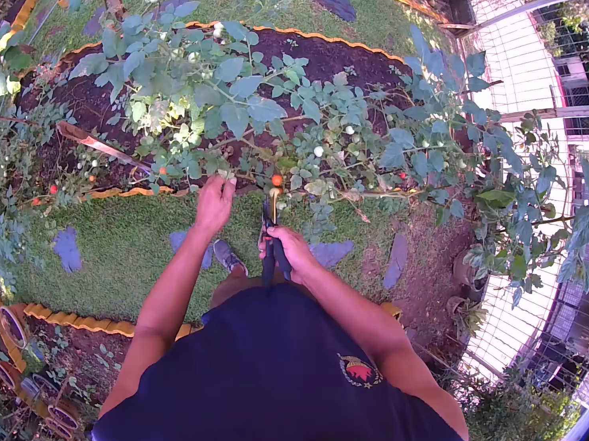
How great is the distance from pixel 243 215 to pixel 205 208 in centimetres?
94.3

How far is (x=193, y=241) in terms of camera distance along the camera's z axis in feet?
1.41

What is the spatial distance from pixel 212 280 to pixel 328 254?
741mm

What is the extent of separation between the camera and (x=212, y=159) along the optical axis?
61.6 centimetres

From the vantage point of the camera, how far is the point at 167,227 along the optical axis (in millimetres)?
1262

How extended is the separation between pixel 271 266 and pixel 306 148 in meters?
0.27

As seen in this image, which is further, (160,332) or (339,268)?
(339,268)

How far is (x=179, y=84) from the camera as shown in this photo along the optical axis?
285mm

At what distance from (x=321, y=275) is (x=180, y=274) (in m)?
0.25

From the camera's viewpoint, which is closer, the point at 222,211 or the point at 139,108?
the point at 139,108

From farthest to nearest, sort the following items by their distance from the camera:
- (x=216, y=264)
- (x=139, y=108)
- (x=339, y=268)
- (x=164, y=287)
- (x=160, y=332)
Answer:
(x=339, y=268) > (x=216, y=264) > (x=164, y=287) > (x=160, y=332) > (x=139, y=108)

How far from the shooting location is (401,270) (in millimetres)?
1783

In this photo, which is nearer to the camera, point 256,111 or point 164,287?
point 256,111

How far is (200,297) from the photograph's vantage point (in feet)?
4.52

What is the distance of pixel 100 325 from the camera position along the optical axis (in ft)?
3.65

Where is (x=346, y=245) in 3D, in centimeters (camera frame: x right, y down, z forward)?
(34.9, 16.7, 160.5)

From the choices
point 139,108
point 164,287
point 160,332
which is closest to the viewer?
point 139,108

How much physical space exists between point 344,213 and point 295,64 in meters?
1.28

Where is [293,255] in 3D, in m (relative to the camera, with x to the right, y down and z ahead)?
(-0.001, 0.065, 0.448)

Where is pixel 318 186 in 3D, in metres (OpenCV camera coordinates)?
(0.046, -0.066, 0.469)

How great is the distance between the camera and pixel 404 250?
174.5 centimetres

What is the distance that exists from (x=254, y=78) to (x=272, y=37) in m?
1.25

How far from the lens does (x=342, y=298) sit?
0.42m
